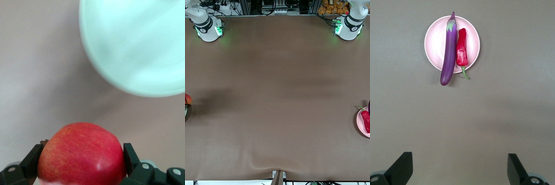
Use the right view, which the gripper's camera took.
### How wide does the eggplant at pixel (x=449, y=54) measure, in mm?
36 mm

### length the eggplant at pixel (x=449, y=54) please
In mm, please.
247 mm

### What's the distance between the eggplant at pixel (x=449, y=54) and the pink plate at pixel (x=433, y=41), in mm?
99 mm

